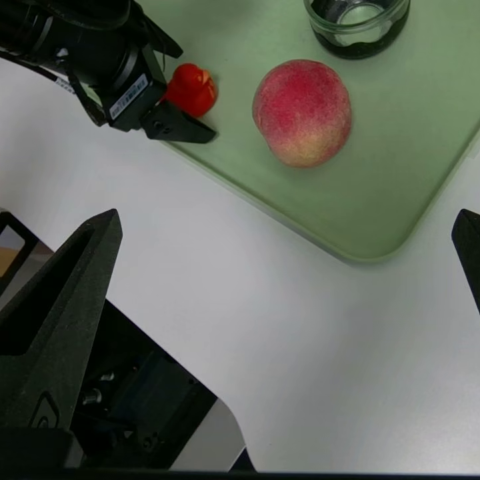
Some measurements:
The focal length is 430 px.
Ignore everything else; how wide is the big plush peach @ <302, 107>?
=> The breadth of the big plush peach @ <302, 107> is about 6.6 cm.
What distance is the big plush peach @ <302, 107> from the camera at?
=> The depth of the big plush peach @ <302, 107> is 28.6 cm.
